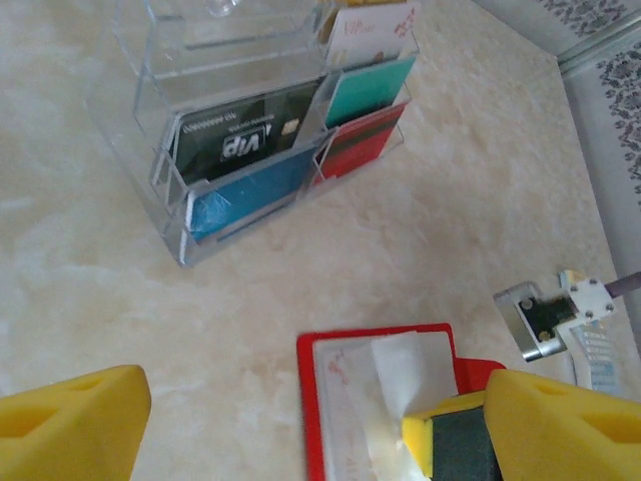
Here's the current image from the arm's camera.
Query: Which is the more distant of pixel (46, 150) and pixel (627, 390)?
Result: Pixel (627, 390), by depth.
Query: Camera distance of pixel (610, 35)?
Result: Pixel (610, 35) sits about 675 millimeters away.
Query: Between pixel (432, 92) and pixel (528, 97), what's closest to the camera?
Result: Pixel (432, 92), it seems.
